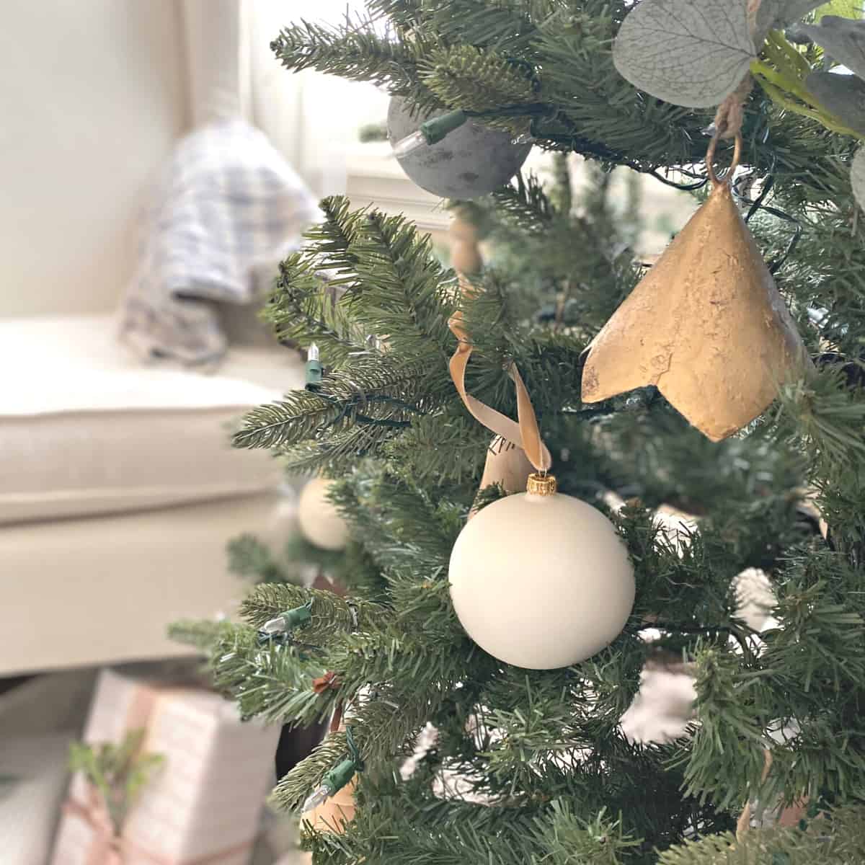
Check the length of the gold bell ornament at pixel <701, 324>. No need to be exact. Don't use digits.
One hundred twenty-four millimetres.
How long is the round silver ornament at pixel <457, 155> physically? No need to be exact. Don't use digits.
Seventy-two millimetres.
width of the greenery sprig on gift at pixel <116, 770>? No need to be exact. Don't use digits.
Seventy-four millimetres.
Does the gold bell ornament at pixel <701, 324> measure less than 60 millimetres from side to side? Return a boolean.
False
Test: the white ball ornament at pixel <540, 579> width greater than 180 millimetres? Return a boolean.
False
Is it the gold bell ornament at pixel <701, 324> or the greenery sprig on gift at pixel <116, 770> that's closer to the camera?
The gold bell ornament.
